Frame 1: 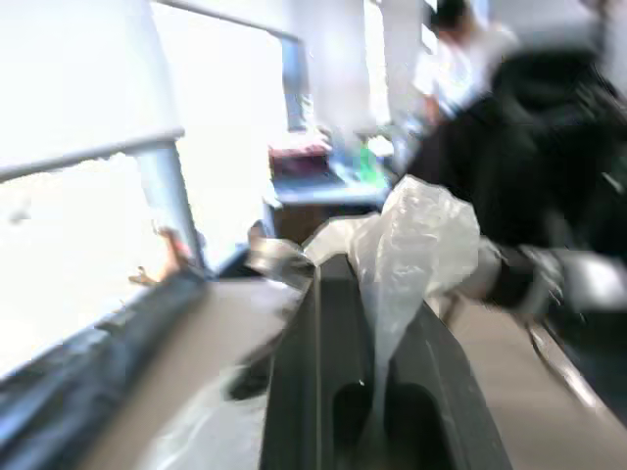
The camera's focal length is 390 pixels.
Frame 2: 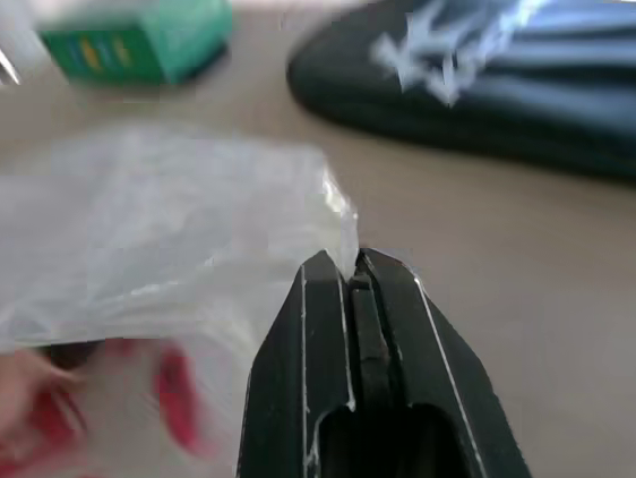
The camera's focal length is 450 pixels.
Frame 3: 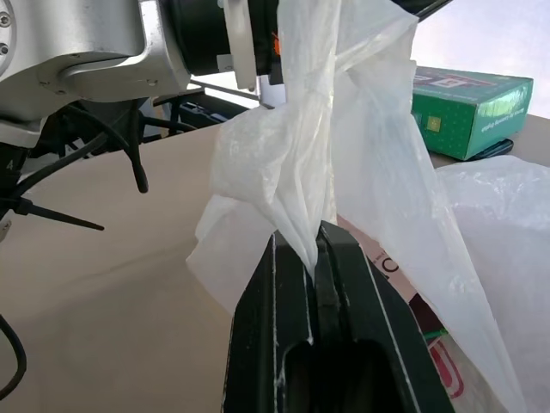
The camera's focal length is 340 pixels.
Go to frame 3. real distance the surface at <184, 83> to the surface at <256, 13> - 4.8 cm
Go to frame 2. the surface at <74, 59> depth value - 49.0 cm
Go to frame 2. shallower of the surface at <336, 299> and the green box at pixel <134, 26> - the surface at <336, 299>
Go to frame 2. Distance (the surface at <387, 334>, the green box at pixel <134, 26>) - 46.1 cm
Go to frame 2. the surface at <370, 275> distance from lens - 7.8 cm
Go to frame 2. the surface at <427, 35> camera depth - 32.6 cm
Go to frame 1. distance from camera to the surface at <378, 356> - 6.2 cm
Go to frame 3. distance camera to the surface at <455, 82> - 45.8 cm
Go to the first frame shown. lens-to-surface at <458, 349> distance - 6.3 cm
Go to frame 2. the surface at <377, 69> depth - 31.8 cm
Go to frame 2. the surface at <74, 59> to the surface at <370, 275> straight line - 54.3 cm
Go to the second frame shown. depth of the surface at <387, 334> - 6.5 cm
